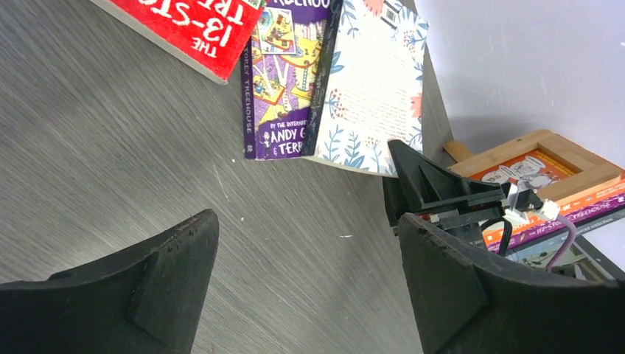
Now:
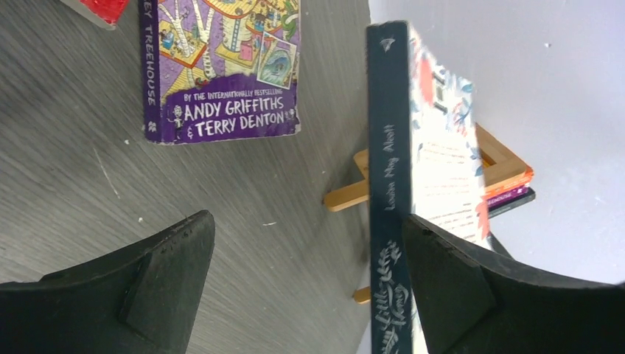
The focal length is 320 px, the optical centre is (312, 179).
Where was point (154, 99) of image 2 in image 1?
[251, 129]
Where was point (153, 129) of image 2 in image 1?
[250, 150]
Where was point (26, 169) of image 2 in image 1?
[176, 177]
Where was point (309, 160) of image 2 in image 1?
[379, 181]
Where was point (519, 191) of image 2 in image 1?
[621, 200]
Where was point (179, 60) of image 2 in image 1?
[266, 100]
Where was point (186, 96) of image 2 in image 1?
[272, 125]
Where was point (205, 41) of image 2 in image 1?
[283, 86]
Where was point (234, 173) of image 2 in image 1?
[311, 188]
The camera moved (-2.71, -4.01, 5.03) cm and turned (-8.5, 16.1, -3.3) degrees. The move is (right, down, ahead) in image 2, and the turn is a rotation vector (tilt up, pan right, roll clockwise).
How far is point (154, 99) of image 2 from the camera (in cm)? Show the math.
Same point in image 1: (251, 129)
Lens distortion: small
With the camera's turn undone = (251, 129) rotated by (8.5, -16.1, 3.3) degrees = (150, 64)
Disparity in y = 64 − 99 = -35 px
Pixels from centre = 64 − 179 = -115 px
Depth = (focal length × move down − pixels from centre × move ahead) / disparity = (320 × (-4.01) − (-115) × 5.03) / (-35) = (-1283.2 − (-578.45)) / (-35) = -704.75 / (-35) = 20.1 cm
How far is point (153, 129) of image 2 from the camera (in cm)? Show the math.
Same point in image 1: (250, 150)
Lens distortion: small
With the camera's turn undone = (250, 150) rotated by (8.5, -16.1, 3.3) degrees = (149, 88)
Disparity in y = 88 − 129 = -41 px
Pixels from centre = 88 − 179 = -91 px
Depth = (focal length × move down − pixels from centre × move ahead) / disparity = (320 × (-4.01) − (-91) × 5.03) / (-41) = (-1283.2 − (-457.73)) / (-41) = -825.47 / (-41) = 20.1 cm
